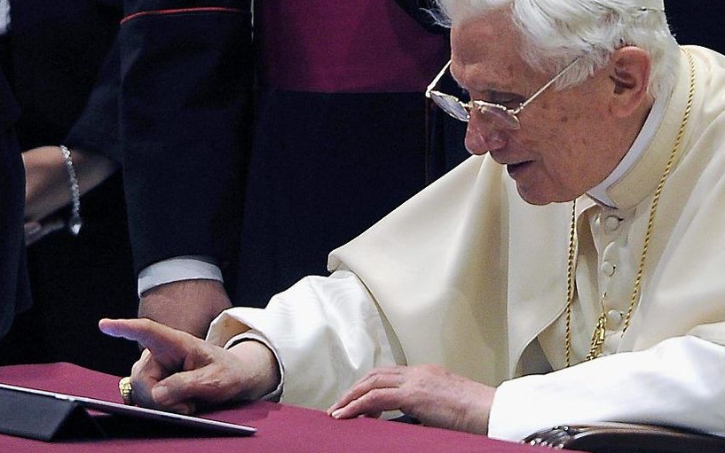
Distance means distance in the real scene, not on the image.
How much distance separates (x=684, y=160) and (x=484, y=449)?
197 centimetres

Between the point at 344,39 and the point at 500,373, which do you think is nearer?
the point at 500,373

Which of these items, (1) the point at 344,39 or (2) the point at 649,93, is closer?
(2) the point at 649,93

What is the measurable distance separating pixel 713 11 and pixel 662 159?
49.2 inches

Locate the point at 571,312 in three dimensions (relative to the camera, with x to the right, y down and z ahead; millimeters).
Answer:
(419, 173, 6274)

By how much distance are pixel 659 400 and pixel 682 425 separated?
0.17 feet

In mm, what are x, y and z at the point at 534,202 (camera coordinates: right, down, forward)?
(321, -45, 5812)

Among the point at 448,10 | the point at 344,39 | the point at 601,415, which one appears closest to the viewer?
the point at 601,415

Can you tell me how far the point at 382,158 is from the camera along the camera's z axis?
7867 mm

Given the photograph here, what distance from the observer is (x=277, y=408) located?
504 cm

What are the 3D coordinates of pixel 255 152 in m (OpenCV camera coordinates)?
(-0.28, -0.19, 8.02)

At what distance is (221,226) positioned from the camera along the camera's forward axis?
7.99 m

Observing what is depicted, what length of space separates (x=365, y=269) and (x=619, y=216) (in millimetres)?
613

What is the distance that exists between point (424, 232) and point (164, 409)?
1.75 meters

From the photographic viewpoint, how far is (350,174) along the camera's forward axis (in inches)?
312

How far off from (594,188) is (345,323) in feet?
1.94

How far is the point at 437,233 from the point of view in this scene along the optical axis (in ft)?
21.8

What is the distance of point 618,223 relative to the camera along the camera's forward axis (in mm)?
6156

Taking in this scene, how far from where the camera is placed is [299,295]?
6282 mm

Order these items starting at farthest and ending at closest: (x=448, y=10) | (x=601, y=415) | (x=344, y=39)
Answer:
(x=344, y=39)
(x=448, y=10)
(x=601, y=415)

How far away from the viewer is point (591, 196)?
6.13 meters

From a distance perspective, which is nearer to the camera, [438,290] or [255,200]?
[438,290]

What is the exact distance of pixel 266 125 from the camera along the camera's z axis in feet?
26.1
